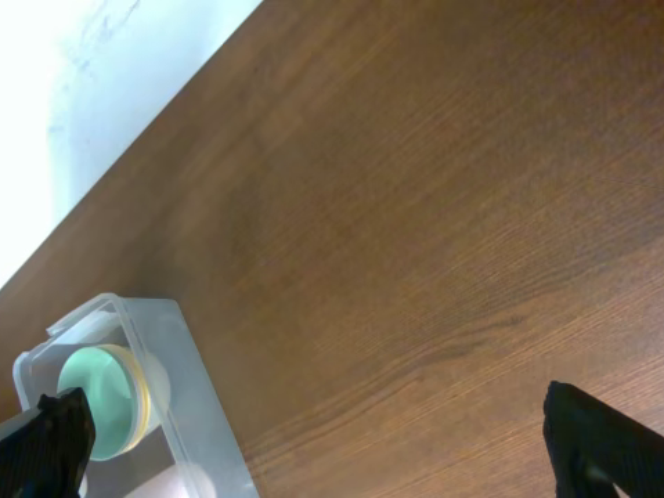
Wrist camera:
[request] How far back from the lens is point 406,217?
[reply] about 41.8 cm
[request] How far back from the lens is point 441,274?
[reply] about 40.4 cm
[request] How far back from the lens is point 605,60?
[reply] about 36.3 cm
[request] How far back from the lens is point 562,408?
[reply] about 8.6 cm
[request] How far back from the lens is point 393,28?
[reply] about 43.1 cm
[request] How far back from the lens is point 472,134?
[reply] about 39.9 cm
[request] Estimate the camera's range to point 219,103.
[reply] about 50.7 cm
